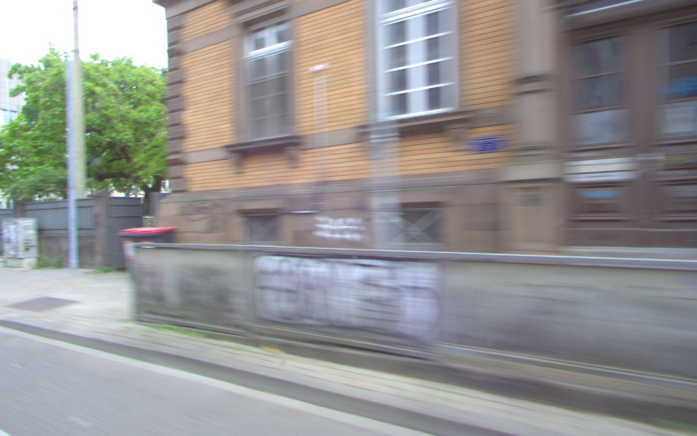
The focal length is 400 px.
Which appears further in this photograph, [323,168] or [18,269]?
[18,269]

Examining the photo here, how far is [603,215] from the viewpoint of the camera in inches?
220

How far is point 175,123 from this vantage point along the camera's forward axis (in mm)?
8880

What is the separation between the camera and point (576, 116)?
18.8ft

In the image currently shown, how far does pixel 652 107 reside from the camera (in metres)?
5.32

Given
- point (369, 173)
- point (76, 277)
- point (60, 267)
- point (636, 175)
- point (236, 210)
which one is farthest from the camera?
point (60, 267)

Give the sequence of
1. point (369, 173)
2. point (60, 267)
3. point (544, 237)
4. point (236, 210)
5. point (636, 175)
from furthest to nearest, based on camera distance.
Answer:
point (60, 267)
point (236, 210)
point (369, 173)
point (636, 175)
point (544, 237)

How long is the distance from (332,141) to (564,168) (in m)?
3.64

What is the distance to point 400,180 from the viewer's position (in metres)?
6.35

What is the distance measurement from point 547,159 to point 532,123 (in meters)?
0.51

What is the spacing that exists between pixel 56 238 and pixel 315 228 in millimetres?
8770

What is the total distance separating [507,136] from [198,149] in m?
6.28

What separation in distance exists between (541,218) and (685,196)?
190 cm

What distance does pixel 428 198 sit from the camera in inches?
233

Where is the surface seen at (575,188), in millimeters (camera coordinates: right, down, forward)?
(3251, -405, 5739)

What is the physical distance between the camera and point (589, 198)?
18.5ft

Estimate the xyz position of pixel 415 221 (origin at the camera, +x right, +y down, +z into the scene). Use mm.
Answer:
(1047, 53, 6213)

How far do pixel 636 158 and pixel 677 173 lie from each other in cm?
47

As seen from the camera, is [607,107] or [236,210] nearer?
[607,107]

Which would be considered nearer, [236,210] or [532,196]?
[532,196]

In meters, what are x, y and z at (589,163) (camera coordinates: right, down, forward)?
(3.39, -0.74, 5.66)

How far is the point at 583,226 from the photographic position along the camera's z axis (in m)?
5.70

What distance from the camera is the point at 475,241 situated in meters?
5.65
